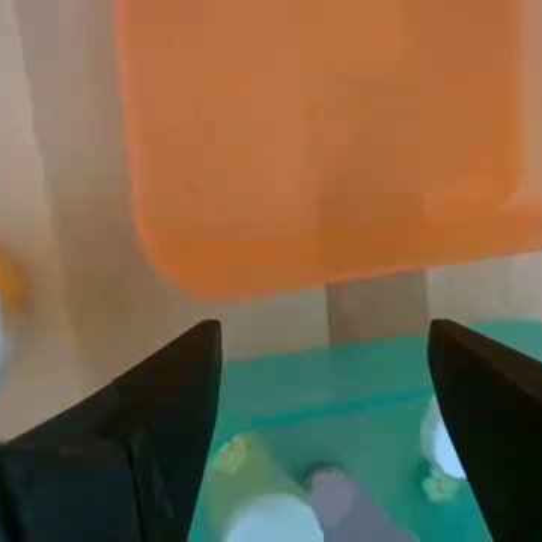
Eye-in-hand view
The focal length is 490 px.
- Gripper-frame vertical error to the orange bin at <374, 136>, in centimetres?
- 3.8 cm up
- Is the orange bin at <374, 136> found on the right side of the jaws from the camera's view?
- yes
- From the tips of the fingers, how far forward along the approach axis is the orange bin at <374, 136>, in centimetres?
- 10.6 cm
